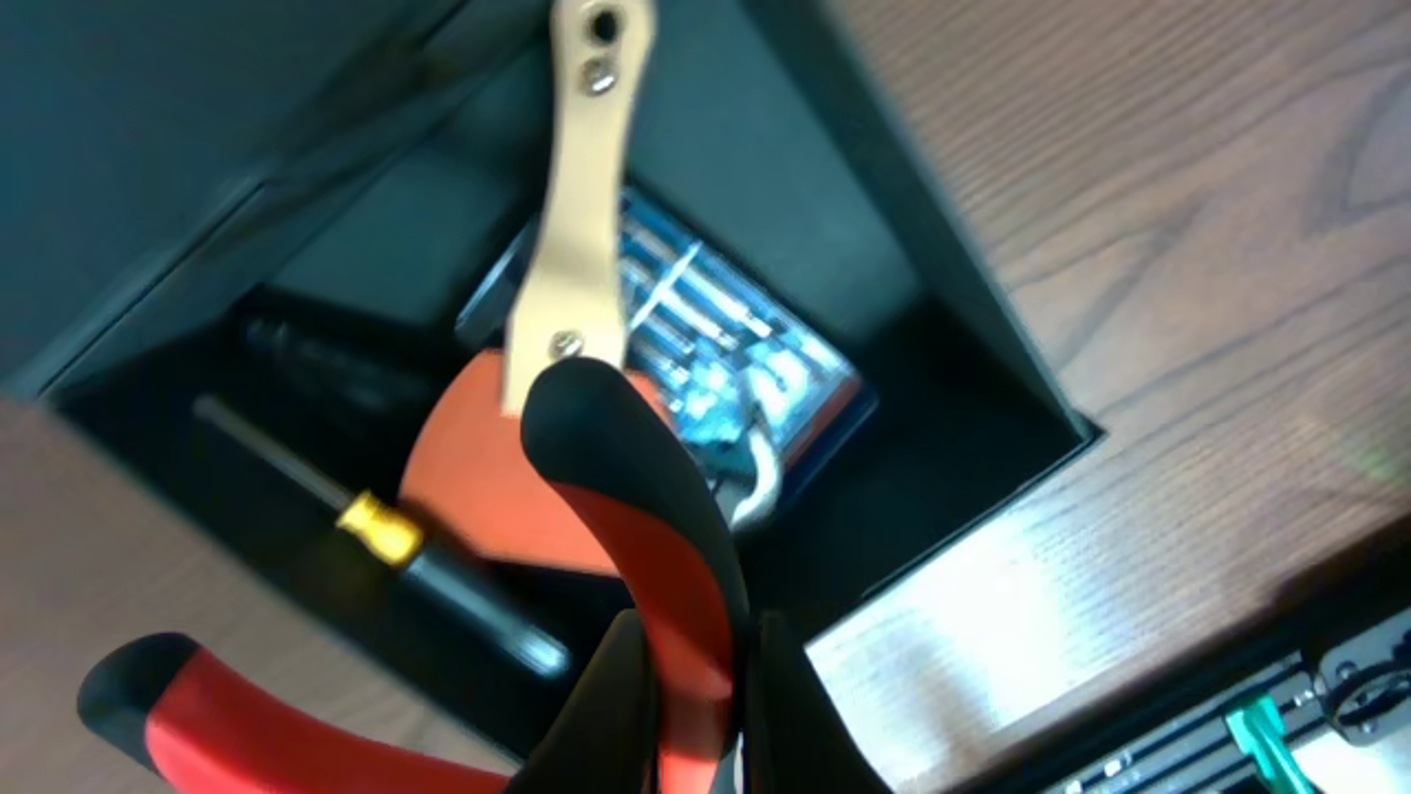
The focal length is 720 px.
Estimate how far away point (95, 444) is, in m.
0.169
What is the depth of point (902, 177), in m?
0.182
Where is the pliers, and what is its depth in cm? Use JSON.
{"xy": [697, 680], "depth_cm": 7.7}
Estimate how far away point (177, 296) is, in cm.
17.3
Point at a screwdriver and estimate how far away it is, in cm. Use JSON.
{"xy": [419, 554], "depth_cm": 22.4}
